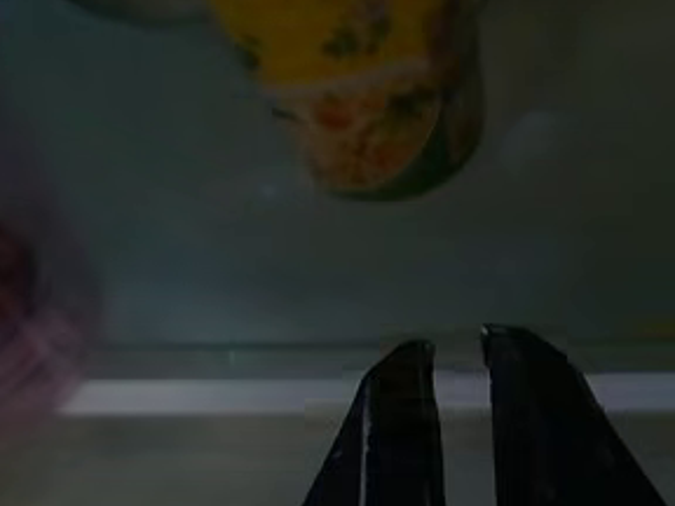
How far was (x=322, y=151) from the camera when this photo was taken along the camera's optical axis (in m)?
0.300

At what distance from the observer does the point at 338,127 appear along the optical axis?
0.943ft

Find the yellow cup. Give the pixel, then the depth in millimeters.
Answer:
(331,1), 243 millimeters

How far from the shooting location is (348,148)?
29.6 cm

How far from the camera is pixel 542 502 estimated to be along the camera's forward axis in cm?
7.6

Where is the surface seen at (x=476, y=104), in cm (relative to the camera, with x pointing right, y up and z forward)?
(4.6, 5.0, 30.9)

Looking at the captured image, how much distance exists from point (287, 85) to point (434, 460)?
0.200 m

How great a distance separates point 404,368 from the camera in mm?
97

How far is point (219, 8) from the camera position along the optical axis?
0.254 m

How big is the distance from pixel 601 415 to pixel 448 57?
8.15 inches

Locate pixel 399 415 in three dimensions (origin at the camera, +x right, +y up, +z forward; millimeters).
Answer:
(6, -15, 89)

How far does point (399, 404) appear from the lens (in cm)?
9.1

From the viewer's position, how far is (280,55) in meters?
0.260
